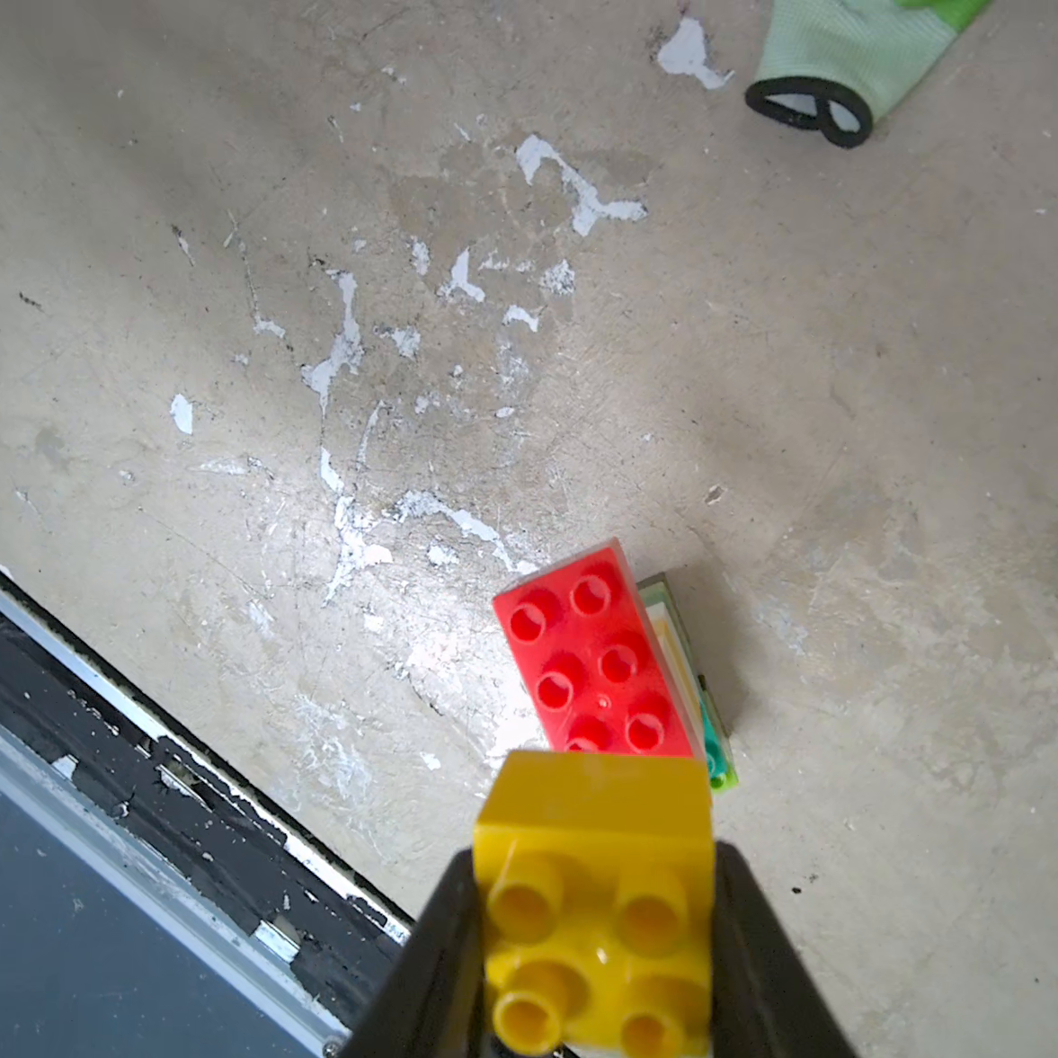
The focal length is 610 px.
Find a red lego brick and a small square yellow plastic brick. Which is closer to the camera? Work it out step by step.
Red lego brick: at (576, 626), depth ≈ 14.4 cm
Small square yellow plastic brick: at (594, 855), depth ≈ 7.9 cm
Comparison: 7.9 < 14.4
Answer: small square yellow plastic brick
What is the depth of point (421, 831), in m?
0.304
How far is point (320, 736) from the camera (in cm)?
30.5
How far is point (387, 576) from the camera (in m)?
0.291
